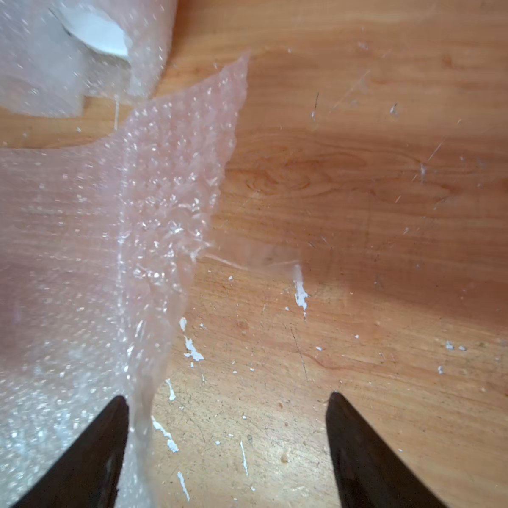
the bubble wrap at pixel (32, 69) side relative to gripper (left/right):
Left.
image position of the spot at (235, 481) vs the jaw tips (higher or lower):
Lower.
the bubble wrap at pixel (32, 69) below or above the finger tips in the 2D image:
Above.
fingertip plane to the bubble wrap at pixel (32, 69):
19.1 cm.
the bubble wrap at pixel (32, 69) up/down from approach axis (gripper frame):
Up: 10.5 cm.
